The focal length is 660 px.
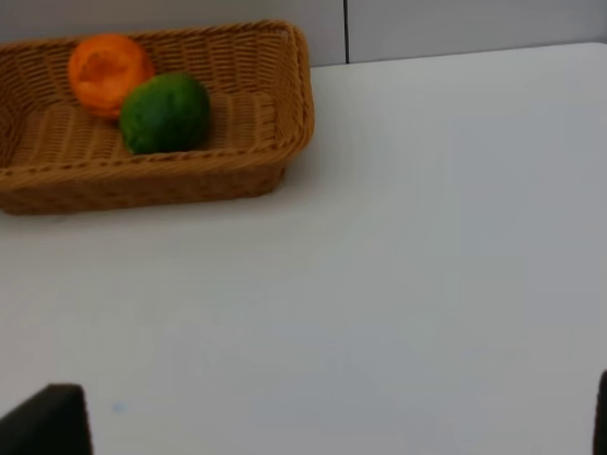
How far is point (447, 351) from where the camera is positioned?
0.431 metres

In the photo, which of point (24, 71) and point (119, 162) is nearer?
point (119, 162)

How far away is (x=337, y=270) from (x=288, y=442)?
0.139 m

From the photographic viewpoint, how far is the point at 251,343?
448 millimetres

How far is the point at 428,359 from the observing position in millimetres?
428

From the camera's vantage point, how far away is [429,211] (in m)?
0.525

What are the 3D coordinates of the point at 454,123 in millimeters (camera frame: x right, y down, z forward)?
(138, -95, 604)

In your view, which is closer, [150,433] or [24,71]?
[150,433]

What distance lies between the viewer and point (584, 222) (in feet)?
1.652

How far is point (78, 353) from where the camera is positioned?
455 mm

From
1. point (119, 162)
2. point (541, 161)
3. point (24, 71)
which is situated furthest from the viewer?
point (24, 71)

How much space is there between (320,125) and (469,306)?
0.792ft

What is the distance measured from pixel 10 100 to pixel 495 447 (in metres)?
0.510

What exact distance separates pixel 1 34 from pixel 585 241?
55.5 centimetres

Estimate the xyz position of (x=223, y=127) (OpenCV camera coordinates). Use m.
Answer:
(-0.073, -0.091, 0.606)

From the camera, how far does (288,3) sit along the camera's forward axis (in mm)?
633

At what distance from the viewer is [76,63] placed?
568mm
